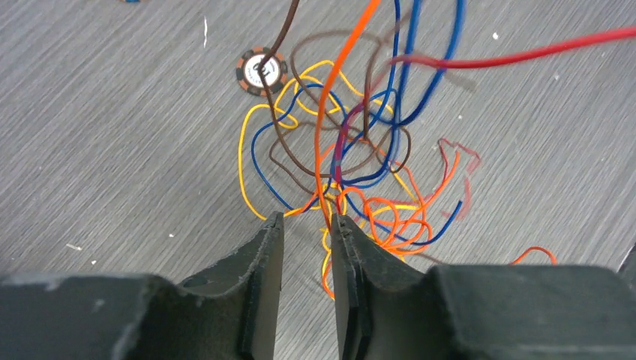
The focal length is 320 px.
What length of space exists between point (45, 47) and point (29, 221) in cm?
13.2

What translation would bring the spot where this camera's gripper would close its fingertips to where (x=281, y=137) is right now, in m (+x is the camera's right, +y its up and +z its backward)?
(-0.025, 0.051, -0.099)

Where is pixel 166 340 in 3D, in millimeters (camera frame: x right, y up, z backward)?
(-16, -17, -34)

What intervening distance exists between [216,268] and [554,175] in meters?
0.28

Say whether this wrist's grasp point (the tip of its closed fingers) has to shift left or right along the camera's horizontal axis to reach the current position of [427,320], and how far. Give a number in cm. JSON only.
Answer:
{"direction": "right", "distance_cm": 1.6}

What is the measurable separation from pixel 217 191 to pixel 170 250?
5.4 cm

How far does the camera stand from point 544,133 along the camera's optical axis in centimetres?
26.5

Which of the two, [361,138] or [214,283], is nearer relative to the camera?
[214,283]

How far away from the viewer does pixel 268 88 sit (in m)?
0.25

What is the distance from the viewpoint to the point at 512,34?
275 mm

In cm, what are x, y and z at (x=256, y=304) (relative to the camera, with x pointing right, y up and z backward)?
(-1.3, -2.6, -6.8)

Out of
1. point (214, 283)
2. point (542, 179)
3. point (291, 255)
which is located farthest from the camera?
point (542, 179)

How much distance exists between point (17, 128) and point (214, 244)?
16.8 cm

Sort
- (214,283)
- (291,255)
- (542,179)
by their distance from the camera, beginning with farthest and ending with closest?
(542,179) > (291,255) > (214,283)

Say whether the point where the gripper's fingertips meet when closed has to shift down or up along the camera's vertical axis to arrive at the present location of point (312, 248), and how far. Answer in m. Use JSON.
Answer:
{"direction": "down", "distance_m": 0.032}

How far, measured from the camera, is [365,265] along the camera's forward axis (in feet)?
0.28

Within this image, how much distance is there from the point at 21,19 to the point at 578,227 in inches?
18.28

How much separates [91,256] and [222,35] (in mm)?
192

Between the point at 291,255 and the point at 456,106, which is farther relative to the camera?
the point at 456,106

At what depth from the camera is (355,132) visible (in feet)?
0.83

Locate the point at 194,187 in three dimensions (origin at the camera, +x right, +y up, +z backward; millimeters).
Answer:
(-91, -5, -239)

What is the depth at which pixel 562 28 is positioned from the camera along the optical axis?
27.9 centimetres

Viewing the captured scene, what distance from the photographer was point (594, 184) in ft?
0.86

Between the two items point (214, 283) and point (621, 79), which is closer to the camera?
point (214, 283)

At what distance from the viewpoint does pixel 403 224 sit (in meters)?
0.25

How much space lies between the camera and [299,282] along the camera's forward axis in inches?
9.29

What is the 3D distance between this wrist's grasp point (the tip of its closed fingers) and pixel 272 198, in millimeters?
98
